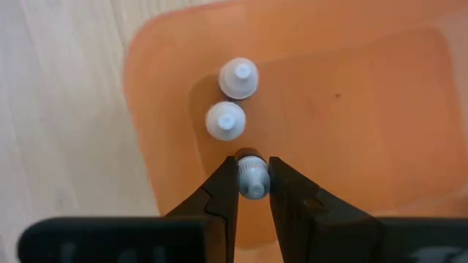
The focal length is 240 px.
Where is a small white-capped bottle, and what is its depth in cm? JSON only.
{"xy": [229, 128], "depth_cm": 11.4}
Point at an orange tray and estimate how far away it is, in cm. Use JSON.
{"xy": [355, 110], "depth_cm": 14.3}
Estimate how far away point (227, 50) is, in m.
0.14
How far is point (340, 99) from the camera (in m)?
0.14
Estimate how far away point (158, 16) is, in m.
0.13
